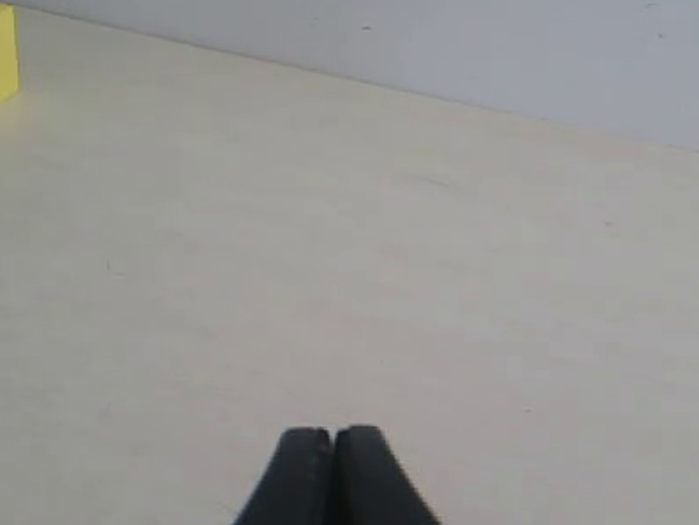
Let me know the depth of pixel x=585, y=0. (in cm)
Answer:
I'd say 55.2 centimetres.
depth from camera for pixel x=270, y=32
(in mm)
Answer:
598 millimetres or so.
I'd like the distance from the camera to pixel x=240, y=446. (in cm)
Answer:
Roughly 32.6 centimetres.
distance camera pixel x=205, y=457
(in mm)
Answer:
Looks like 319 millimetres.
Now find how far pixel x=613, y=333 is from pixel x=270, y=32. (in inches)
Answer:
I'd say 12.6 inches.
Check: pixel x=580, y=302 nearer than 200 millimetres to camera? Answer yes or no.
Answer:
No
